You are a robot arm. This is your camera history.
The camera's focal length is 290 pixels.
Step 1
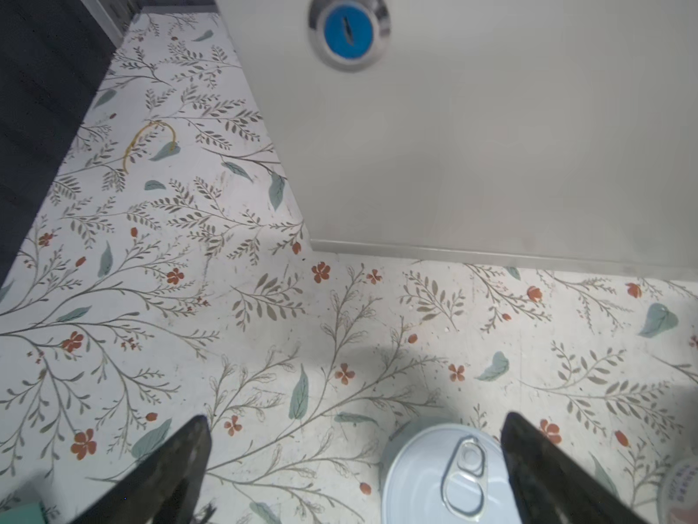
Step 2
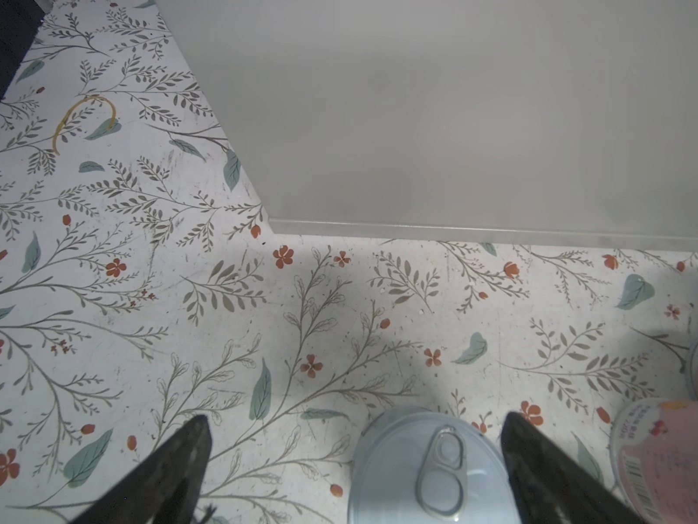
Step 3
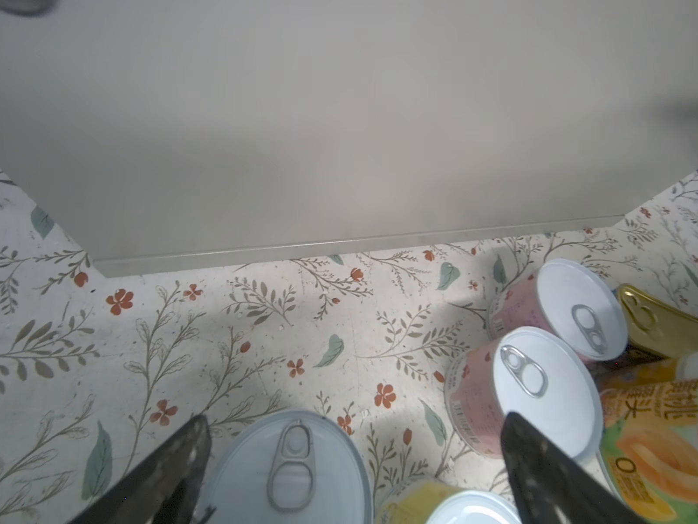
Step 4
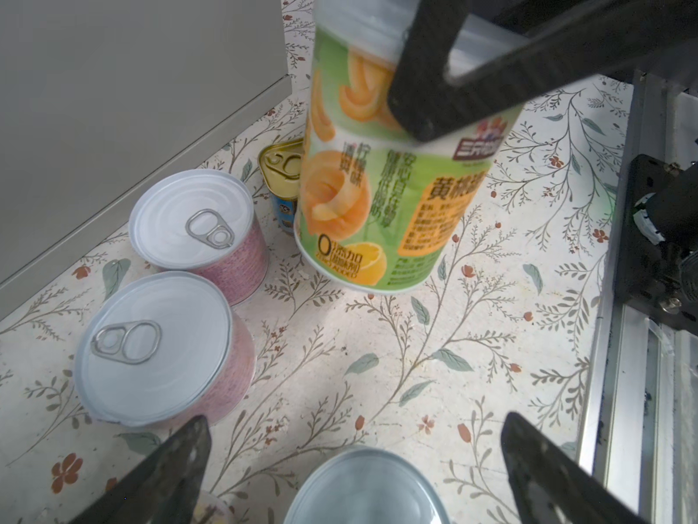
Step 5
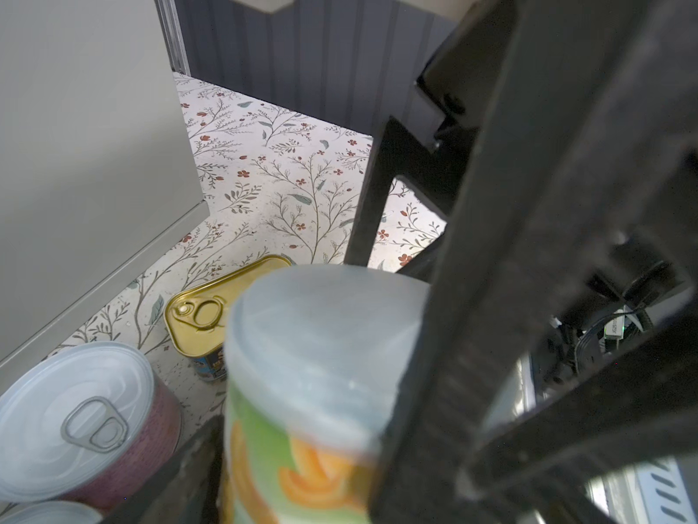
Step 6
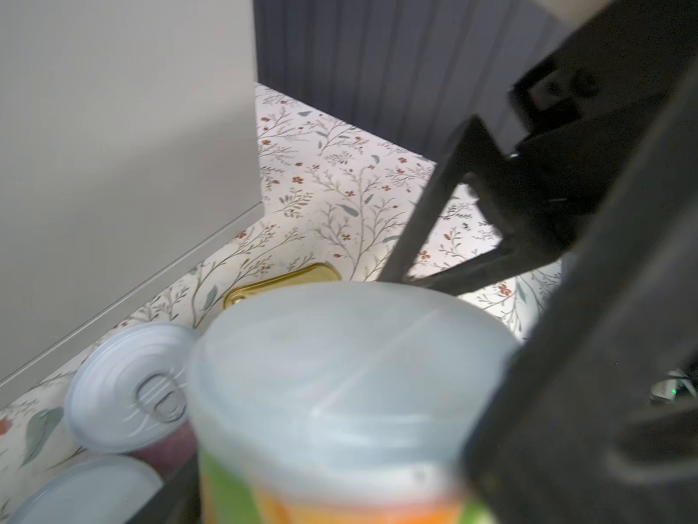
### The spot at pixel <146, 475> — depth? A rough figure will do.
155 millimeters

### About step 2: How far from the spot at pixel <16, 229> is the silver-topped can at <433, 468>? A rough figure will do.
342 millimeters

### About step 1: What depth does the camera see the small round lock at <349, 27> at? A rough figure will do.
93 millimeters

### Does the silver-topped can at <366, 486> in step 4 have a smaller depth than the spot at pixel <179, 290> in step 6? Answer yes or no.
yes

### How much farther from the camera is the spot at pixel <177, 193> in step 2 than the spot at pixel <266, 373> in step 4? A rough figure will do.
42 millimeters

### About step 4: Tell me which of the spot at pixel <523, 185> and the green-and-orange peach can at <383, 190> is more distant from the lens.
the spot at pixel <523, 185>

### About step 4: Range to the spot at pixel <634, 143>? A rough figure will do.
349 millimeters

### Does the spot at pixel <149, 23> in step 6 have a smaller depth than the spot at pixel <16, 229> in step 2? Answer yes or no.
yes

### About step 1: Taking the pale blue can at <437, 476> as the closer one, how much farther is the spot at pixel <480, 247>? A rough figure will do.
76 millimeters

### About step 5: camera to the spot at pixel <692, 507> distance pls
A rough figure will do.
225 millimeters

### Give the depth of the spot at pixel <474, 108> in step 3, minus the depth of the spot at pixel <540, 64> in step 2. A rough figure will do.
56 millimeters

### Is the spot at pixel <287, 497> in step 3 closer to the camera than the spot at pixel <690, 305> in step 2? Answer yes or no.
yes

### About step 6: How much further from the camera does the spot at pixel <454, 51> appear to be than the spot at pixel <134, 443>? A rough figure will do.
318 millimeters

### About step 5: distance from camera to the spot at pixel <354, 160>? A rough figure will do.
476 millimeters

